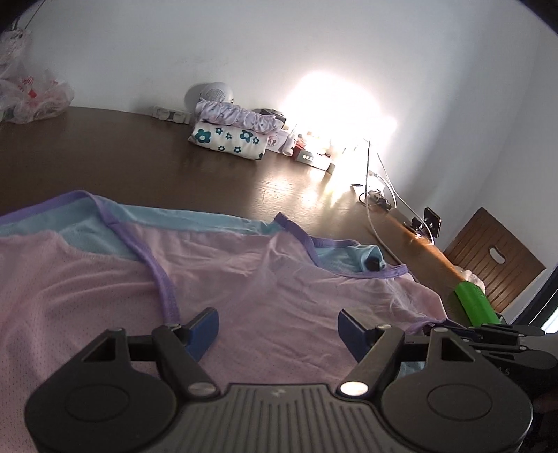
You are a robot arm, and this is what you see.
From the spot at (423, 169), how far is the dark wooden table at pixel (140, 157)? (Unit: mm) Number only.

957

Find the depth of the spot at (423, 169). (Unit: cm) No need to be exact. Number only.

86

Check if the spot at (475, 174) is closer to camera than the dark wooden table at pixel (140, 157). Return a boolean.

false

